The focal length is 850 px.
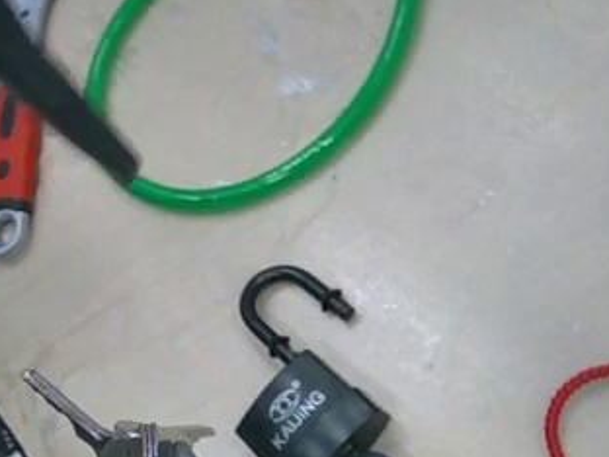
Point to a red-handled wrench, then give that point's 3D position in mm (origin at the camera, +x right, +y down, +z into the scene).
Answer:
[4, 129], at (-188, -63, 519)

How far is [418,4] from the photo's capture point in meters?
0.462

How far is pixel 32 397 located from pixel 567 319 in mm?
280

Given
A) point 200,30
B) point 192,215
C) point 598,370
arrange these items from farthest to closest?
point 200,30 > point 192,215 > point 598,370

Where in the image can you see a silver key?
(73,407)

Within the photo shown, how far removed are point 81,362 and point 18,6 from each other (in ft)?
0.836

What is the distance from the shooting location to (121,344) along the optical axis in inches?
17.74

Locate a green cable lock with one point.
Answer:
[280,49]

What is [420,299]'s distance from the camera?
408mm

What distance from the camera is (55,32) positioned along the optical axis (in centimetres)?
55.6

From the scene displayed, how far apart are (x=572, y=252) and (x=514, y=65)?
0.330ft

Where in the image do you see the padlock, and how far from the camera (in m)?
(313, 422), 0.373 m

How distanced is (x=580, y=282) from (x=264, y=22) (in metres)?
0.228

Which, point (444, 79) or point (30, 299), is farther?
point (30, 299)

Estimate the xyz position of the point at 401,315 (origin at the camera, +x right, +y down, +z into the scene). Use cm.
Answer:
(4.4, 4.1, 40.8)

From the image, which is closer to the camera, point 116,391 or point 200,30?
point 116,391

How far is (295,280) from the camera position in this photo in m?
0.426

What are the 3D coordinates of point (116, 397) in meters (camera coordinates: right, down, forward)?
(-0.101, 0.090, 0.440)

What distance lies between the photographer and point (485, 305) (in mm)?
398

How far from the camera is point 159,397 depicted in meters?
0.432

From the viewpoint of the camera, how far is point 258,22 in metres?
0.501
